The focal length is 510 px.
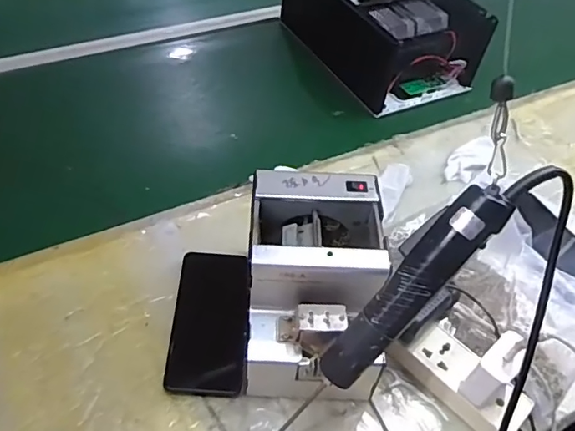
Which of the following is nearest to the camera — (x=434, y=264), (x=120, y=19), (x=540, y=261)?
(x=434, y=264)

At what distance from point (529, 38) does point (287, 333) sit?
1511 millimetres

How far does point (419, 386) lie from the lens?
528 mm

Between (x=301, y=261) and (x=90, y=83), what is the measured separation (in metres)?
0.786

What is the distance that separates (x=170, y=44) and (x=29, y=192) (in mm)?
438

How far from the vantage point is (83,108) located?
3.556 feet

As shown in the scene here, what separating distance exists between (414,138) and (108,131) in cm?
70.9

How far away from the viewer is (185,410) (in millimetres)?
485

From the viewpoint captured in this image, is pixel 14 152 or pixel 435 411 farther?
pixel 14 152

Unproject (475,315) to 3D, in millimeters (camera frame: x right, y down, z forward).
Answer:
(202, 108, 562)

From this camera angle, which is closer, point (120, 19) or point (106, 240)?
point (106, 240)

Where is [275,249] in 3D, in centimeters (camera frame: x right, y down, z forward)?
(-1.1, 3.0, 45.3)

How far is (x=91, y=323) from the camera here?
53.3 cm

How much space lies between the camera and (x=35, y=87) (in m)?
0.973

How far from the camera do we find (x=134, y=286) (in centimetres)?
56.7

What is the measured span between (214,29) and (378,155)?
47.1 cm

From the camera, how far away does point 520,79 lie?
1.563 meters

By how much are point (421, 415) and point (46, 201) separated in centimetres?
92.1

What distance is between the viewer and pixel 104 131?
1.146m

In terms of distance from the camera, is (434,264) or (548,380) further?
(548,380)

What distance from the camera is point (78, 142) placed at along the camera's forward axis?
1112mm

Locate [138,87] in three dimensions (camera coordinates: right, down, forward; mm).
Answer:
(-322, -277, 1090)

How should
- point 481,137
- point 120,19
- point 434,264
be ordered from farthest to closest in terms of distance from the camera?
point 120,19, point 481,137, point 434,264
